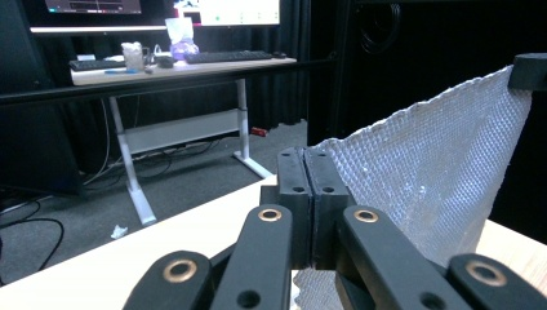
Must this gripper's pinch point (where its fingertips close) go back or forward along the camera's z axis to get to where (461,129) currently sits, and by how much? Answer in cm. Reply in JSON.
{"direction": "forward", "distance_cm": 7.8}

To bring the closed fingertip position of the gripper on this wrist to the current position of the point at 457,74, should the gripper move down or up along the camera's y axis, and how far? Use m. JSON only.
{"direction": "up", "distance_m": 0.333}

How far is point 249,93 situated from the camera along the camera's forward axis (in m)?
2.27

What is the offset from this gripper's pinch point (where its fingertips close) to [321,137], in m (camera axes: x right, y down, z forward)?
(0.272, -0.112, 1.532)

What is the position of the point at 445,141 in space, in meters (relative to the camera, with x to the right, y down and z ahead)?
(0.115, -0.009, 0.186)

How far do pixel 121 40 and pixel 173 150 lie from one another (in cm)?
86.2

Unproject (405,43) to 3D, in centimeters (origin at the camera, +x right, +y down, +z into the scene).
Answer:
(60.3, -51.2, 127.3)

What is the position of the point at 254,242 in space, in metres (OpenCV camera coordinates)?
(-0.004, 0.019, 0.061)

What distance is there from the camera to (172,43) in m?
1.42

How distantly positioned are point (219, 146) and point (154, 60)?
3.254ft

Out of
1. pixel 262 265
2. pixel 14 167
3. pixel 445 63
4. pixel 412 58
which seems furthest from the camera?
pixel 14 167

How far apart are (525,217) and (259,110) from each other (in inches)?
71.85

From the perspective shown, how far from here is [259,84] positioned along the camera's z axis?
7.523ft

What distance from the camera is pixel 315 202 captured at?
0.263 ft

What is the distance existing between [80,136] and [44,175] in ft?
1.22

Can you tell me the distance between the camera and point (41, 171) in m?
1.36

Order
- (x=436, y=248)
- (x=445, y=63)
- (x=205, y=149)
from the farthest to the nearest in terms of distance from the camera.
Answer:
(x=205, y=149)
(x=445, y=63)
(x=436, y=248)

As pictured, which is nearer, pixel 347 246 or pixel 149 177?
pixel 347 246

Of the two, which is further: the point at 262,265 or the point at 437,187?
the point at 437,187

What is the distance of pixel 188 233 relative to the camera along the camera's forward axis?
0.47m

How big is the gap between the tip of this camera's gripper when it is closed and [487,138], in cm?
17.9

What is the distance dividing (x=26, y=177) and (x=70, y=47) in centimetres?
73.3

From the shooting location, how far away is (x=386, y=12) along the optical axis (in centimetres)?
130.3

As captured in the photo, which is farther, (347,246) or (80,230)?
(80,230)

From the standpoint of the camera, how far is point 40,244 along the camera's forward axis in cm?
127.1

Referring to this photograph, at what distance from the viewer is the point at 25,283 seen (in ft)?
1.24

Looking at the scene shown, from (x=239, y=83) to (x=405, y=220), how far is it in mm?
1643
